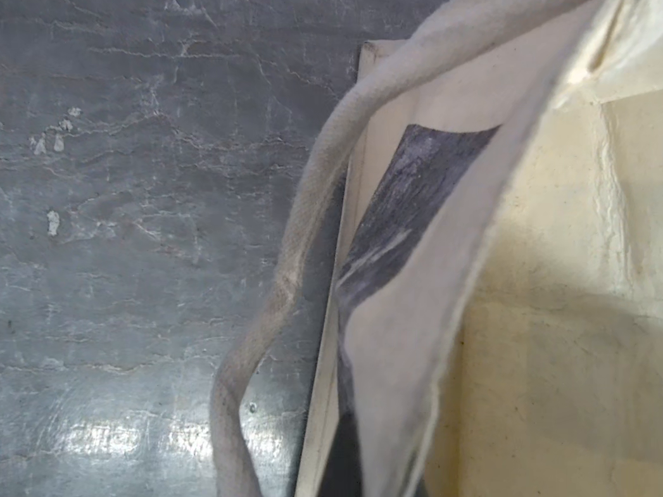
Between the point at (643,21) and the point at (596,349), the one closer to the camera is the point at (643,21).
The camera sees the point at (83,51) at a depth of 282 millimeters.
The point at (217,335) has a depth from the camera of 318 millimeters.
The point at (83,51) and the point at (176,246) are 135 millimeters apart.
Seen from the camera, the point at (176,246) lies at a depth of 307 millimeters.
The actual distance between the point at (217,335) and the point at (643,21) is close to 301 millimeters.
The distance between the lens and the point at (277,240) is 326 millimeters.
